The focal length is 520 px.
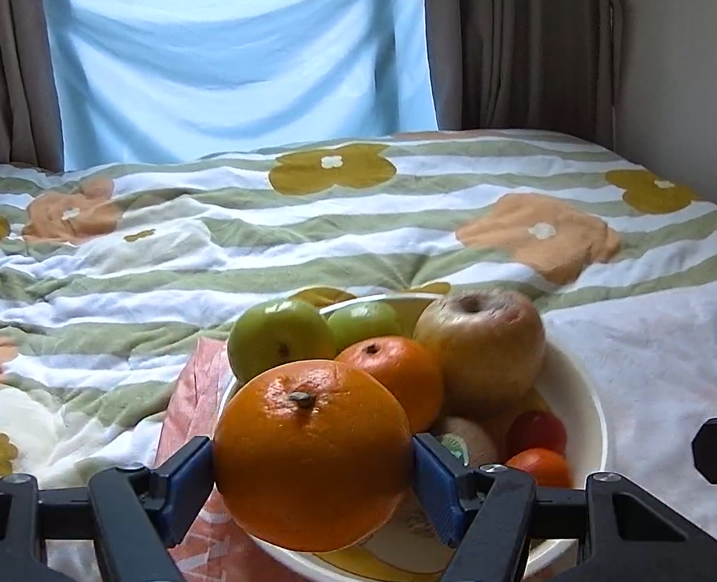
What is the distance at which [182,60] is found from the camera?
1.321m

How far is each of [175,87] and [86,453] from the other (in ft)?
3.885

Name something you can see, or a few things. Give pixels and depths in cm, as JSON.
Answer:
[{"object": "bowl", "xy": [590, 408], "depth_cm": 24.1}, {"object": "large orange", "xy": [312, 458], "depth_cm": 11.8}]

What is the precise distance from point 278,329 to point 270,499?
0.421 feet

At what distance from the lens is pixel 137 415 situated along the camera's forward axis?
1.762 feet

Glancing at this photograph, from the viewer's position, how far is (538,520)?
93 millimetres

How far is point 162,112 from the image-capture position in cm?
138.2

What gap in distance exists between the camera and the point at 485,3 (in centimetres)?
125.0

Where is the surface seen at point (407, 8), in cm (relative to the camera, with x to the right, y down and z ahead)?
(16.0, -83.7, 136.8)

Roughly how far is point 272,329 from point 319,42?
1.362 metres

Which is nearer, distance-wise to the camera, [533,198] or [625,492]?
[625,492]

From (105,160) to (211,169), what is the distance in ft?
1.859

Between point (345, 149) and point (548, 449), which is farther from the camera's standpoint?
point (345, 149)

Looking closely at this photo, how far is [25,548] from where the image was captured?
6.2 cm

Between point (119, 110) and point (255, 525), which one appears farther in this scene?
point (119, 110)

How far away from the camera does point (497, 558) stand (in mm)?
69

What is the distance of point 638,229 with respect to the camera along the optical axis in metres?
0.846

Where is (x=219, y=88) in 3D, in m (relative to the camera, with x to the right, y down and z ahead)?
(-0.391, -0.593, 1.383)
